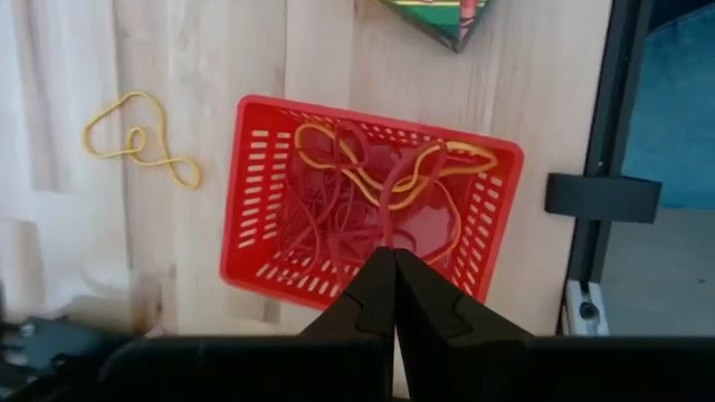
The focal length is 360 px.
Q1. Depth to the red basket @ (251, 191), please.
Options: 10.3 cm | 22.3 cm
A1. 22.3 cm

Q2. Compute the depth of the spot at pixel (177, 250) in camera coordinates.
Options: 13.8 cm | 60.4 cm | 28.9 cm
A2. 28.9 cm

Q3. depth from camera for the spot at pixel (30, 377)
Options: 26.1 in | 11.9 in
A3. 11.9 in

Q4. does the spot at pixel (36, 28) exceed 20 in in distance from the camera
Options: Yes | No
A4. No

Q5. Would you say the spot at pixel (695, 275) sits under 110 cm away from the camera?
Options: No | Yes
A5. Yes

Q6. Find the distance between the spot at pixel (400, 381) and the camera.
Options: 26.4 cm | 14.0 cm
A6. 26.4 cm

